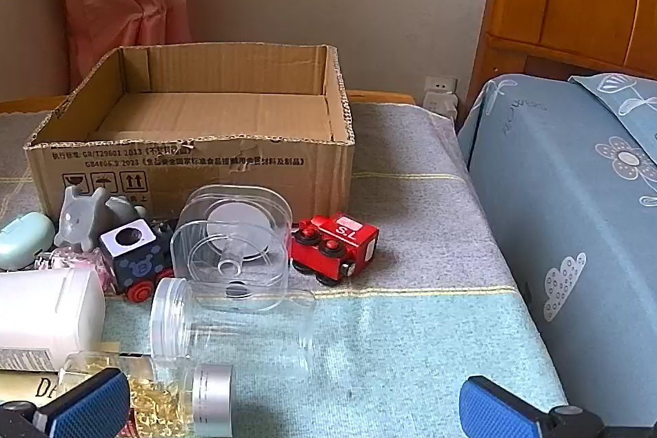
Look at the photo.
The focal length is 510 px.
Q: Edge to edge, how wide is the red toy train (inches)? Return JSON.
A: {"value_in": 2.3}
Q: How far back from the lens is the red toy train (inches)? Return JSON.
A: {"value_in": 13.7}
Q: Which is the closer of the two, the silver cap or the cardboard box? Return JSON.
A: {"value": "silver cap"}
